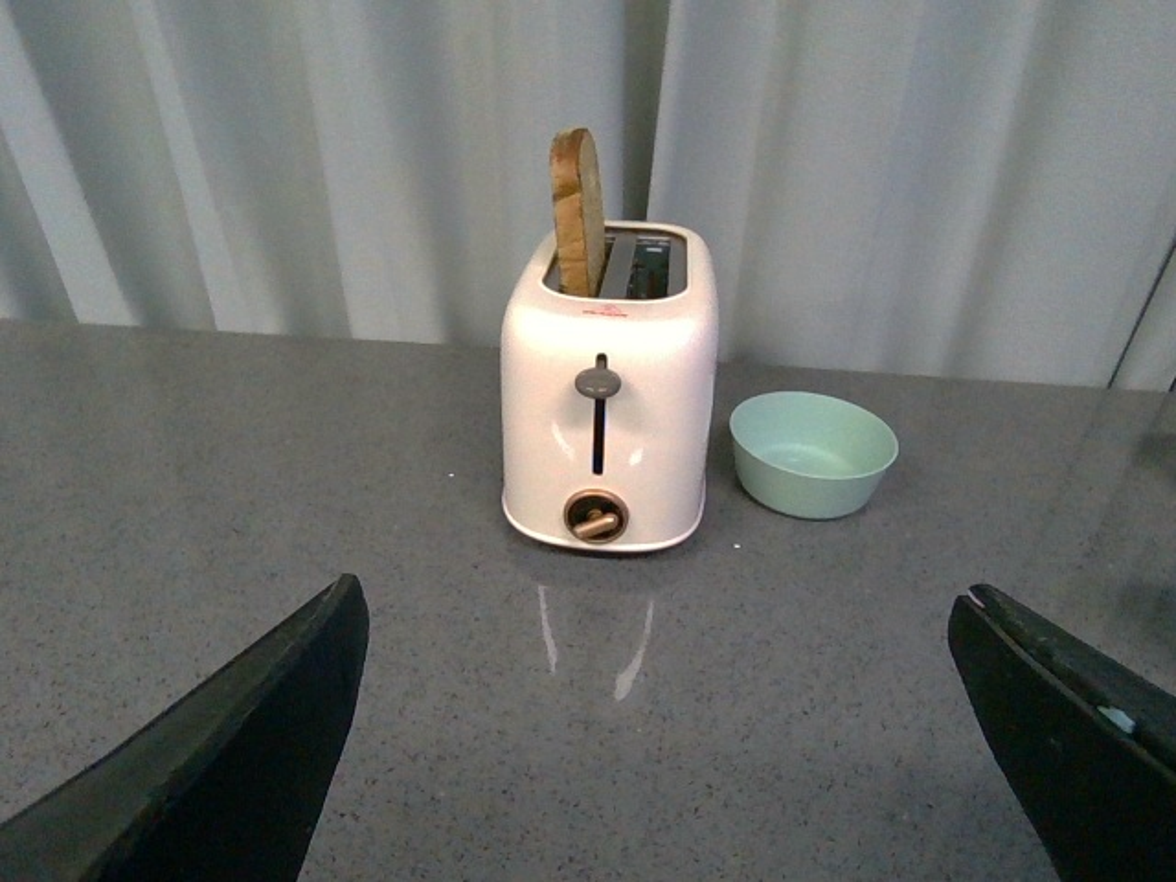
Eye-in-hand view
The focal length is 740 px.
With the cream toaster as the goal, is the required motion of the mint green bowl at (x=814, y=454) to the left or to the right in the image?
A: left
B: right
A
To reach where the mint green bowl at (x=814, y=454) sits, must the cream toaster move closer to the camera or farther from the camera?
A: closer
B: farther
B
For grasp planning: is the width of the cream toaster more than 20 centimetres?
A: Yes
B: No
B
